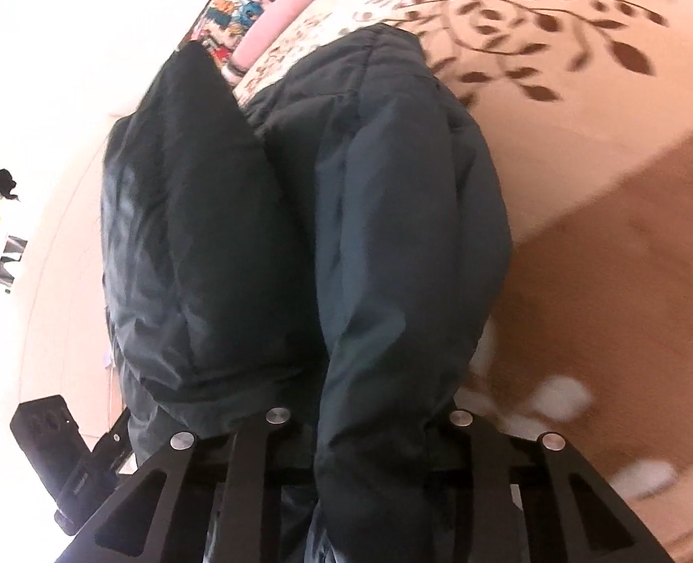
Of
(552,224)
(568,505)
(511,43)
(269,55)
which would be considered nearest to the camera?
(568,505)

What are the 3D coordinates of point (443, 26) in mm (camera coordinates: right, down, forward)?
(83, -231, 200)

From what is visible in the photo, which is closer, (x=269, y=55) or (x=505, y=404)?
(x=505, y=404)

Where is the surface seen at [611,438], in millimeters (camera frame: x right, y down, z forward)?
(103, 63, 77)

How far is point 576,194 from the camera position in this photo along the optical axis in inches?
4.25

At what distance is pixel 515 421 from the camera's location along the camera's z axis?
0.109 metres

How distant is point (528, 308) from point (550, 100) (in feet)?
0.384

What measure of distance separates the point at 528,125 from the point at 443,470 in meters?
0.164

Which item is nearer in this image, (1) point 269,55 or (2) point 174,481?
(2) point 174,481

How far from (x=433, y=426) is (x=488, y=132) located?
0.154 meters

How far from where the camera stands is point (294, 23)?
598mm

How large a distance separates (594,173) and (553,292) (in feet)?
0.200

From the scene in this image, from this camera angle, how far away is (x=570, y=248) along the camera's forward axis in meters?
0.107

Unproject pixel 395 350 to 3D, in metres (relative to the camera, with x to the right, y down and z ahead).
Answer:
(0.013, 0.018, 0.078)

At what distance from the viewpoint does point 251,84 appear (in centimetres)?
61.2

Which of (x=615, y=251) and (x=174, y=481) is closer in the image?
(x=174, y=481)

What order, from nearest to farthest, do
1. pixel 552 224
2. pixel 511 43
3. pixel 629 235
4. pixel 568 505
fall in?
pixel 568 505
pixel 629 235
pixel 552 224
pixel 511 43

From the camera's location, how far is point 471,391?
0.415 feet

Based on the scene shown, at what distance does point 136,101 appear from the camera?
1296 mm

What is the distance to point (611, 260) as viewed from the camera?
0.306ft

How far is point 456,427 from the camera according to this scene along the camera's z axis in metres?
0.076

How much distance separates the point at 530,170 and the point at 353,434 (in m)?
0.140

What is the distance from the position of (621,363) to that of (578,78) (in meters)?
0.151
